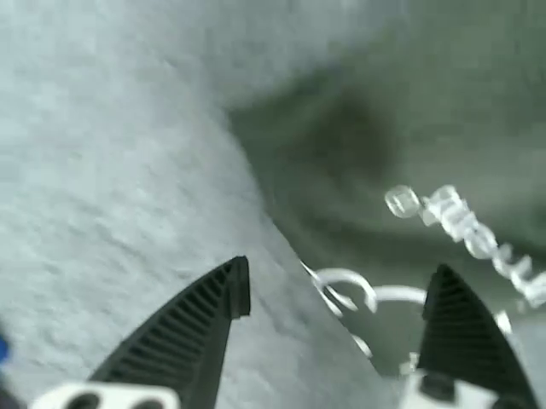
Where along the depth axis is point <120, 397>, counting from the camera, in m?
Maybe 0.073 meters.

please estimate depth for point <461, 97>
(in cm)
That's 17.8 centimeters.

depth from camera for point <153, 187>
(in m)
Maybe 0.191 meters.

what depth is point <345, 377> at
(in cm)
20.9 centimeters from the camera.

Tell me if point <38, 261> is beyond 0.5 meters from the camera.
Nope.

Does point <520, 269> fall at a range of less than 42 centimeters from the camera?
Yep.

